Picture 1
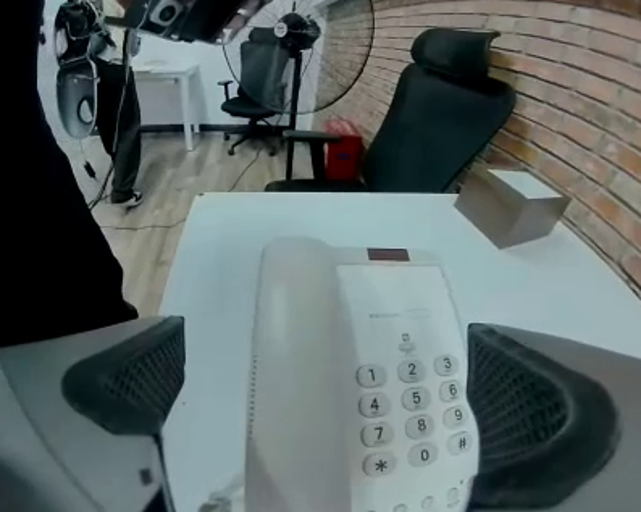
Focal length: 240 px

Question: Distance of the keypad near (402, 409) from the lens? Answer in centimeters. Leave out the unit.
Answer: 15.4

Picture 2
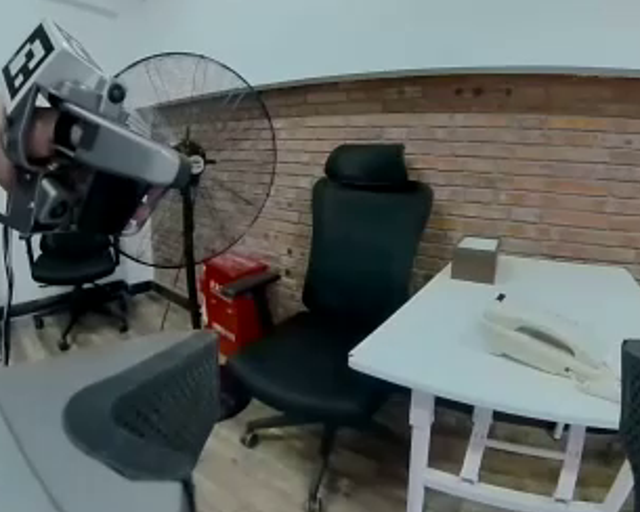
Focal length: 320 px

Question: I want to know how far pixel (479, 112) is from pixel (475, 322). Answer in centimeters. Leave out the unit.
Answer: 83.4

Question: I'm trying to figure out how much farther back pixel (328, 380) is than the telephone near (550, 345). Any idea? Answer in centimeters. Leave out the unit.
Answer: 53.1

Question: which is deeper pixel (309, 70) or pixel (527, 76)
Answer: pixel (309, 70)

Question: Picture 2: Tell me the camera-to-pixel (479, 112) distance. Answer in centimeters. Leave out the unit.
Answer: 100.6

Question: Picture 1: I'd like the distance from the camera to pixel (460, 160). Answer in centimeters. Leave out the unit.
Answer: 61.5

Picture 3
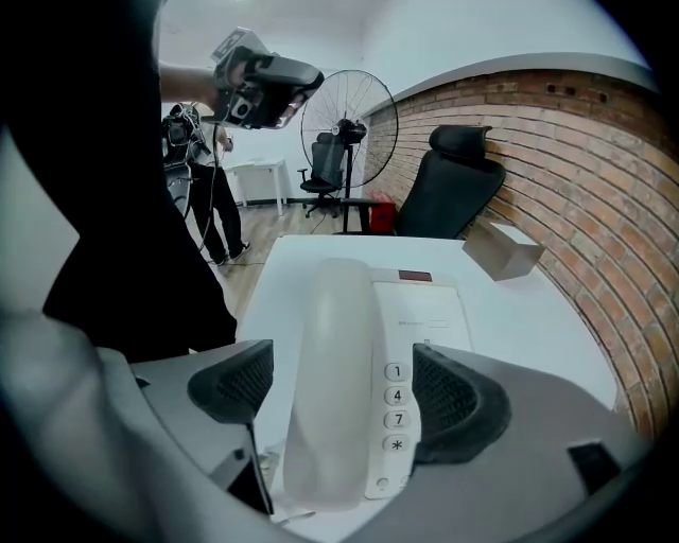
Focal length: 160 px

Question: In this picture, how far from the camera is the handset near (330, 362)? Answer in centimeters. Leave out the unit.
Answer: 9.5

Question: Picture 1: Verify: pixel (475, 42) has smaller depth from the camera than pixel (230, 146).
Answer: yep

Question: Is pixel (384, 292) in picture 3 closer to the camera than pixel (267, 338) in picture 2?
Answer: yep

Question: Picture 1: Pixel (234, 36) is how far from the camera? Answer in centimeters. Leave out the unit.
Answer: 17.1

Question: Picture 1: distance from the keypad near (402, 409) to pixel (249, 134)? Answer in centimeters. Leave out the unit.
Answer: 257.0

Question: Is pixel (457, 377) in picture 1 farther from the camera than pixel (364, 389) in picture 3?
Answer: yep

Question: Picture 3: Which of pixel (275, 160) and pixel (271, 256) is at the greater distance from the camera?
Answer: pixel (275, 160)

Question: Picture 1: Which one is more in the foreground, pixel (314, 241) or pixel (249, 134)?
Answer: pixel (314, 241)

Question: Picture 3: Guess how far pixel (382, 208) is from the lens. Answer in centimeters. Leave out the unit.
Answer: 135.1

